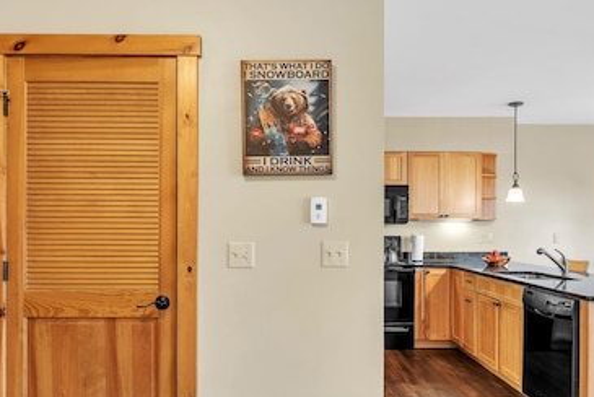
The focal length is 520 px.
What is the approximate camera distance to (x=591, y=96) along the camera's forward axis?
5073 mm

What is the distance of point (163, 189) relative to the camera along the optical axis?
233 centimetres

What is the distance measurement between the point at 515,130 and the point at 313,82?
14.9ft

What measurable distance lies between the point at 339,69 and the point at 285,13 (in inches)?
13.5

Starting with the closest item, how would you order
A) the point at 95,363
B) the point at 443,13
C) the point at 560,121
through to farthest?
the point at 95,363 → the point at 443,13 → the point at 560,121

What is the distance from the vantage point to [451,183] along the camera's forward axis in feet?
19.7

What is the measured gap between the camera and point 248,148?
2.34 metres

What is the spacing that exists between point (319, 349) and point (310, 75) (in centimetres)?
122

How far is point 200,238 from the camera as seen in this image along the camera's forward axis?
2325 millimetres

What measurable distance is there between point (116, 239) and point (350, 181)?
1.08 m

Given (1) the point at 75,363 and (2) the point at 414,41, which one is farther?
(2) the point at 414,41

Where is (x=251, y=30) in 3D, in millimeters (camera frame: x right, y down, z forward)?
(-203, -747, 2380)

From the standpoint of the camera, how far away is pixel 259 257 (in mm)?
2333

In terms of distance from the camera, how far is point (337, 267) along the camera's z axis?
7.66ft

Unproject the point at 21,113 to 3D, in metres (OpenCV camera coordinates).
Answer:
(-1.22, -0.37, 2.34)

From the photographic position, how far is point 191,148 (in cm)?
232

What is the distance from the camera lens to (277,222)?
92.4 inches

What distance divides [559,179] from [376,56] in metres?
4.82

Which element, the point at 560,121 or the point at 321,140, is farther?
the point at 560,121

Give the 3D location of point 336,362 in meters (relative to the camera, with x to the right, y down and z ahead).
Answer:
(0.18, 0.74, 2.31)

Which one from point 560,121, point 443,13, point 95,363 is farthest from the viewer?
point 560,121

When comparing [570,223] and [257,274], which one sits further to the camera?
[570,223]

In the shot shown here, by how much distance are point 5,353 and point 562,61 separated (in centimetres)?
413
